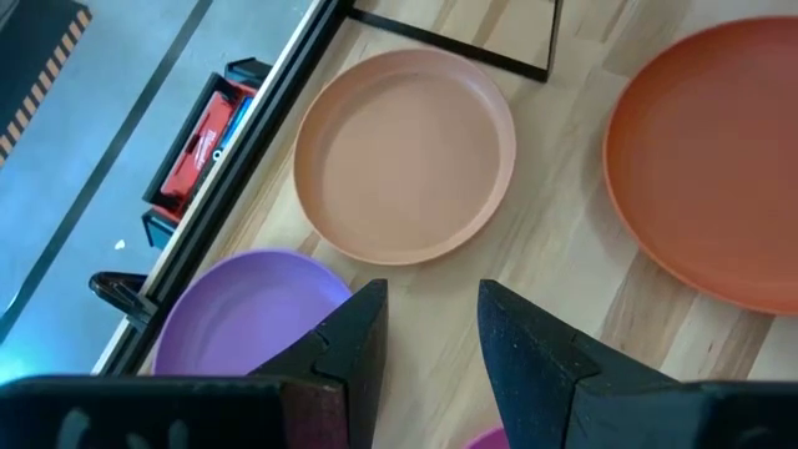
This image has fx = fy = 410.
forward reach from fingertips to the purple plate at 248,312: 8 in
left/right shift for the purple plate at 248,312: 6 in left
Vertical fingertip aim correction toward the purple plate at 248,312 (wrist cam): down
